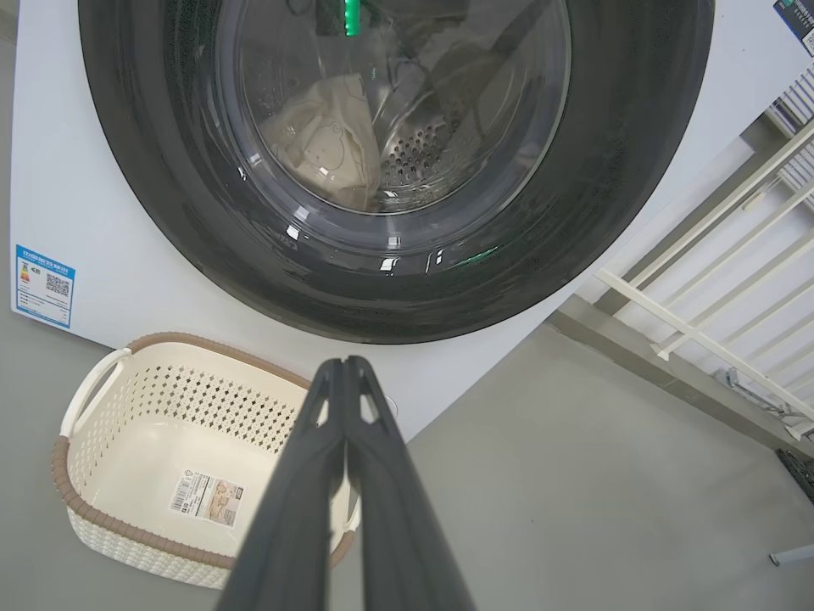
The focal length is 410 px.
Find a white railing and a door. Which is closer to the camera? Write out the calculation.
White railing: at (773, 262), depth: about 135.5 cm
Door: at (409, 279), depth: about 41.1 cm
Comparison: 41.1 < 135.5
Answer: door
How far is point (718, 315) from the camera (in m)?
1.512
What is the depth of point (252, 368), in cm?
48.8
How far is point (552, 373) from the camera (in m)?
1.179
